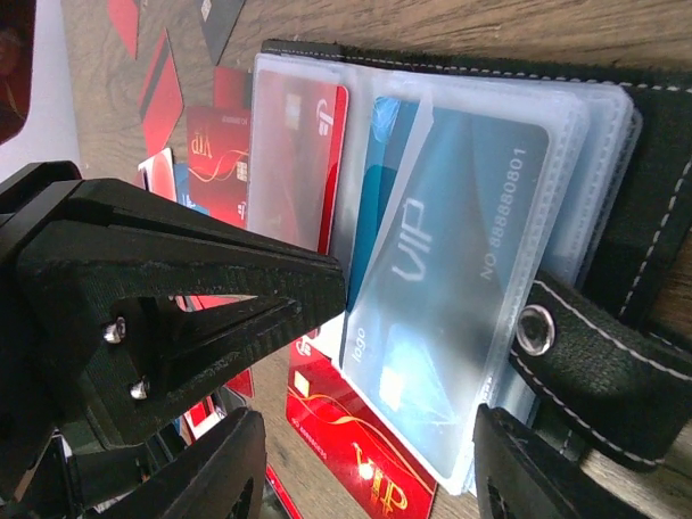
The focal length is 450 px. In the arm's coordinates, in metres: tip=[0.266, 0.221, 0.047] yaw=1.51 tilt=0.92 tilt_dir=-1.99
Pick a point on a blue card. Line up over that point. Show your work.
Blue card: pixel (455, 228)
Going straight down, the gripper lands at: (439, 404)
Error right in the image ~ 0.004 m
Error up in the image ~ 0.043 m
Image right, in the arm's axes = (cos(yaw), sin(yaw)) = (cos(1.51), sin(1.51)) = (0.061, 0.998)
Image up, in the arm's axes = (-sin(yaw), cos(yaw)) = (-0.998, 0.061)
Move = error right * image right + error up * image up = 0.004 * (0.061, 0.998) + 0.043 * (-0.998, 0.061) = (-0.043, 0.007) m
Target = tip + move = (0.266, 0.221) + (-0.043, 0.007) = (0.223, 0.228) m
Length of the move = sqrt((-0.043)**2 + 0.007**2) = 0.044 m
Already lined up (within 0.02 m)? 0.044 >= 0.02, so no
